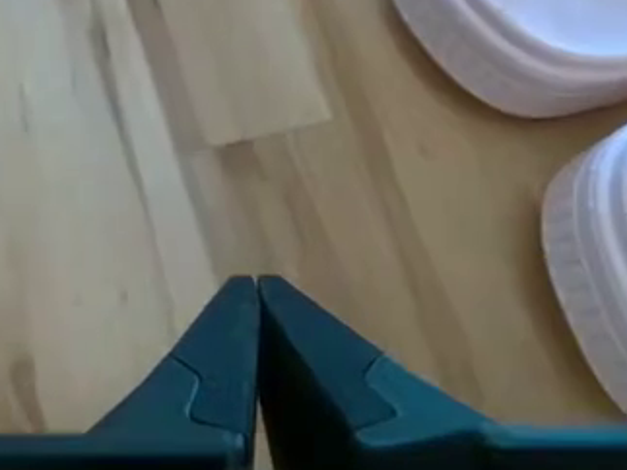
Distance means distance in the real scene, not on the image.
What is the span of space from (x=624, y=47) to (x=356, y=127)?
6.7 centimetres

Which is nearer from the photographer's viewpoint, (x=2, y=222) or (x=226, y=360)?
(x=226, y=360)

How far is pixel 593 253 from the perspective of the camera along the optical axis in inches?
6.03

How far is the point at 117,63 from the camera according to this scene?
158mm

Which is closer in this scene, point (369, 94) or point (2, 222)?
point (2, 222)

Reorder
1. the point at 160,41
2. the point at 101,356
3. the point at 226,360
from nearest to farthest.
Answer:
the point at 226,360 < the point at 101,356 < the point at 160,41

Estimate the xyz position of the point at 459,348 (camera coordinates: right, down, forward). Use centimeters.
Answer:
(3.3, 2.6, 15.7)

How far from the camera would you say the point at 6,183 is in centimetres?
14.0

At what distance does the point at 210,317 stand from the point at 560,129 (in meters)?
0.134

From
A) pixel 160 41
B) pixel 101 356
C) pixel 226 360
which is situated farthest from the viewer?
pixel 160 41

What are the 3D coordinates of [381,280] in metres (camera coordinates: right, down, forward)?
(0.015, 0.011, 0.157)

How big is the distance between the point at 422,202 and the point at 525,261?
29 mm

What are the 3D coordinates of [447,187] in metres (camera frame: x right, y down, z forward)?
(0.033, -0.013, 0.171)

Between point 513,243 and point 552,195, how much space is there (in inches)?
0.62

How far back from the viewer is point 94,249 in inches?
5.54

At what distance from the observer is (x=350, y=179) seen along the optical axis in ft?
0.539

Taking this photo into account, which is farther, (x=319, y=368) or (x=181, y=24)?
(x=181, y=24)

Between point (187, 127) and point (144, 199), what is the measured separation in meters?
0.023

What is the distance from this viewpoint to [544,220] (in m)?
0.169

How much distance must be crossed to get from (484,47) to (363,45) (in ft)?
0.105

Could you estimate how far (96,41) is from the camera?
158mm

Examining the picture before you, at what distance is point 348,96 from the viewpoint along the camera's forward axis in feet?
0.566

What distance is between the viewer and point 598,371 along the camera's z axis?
0.526 feet
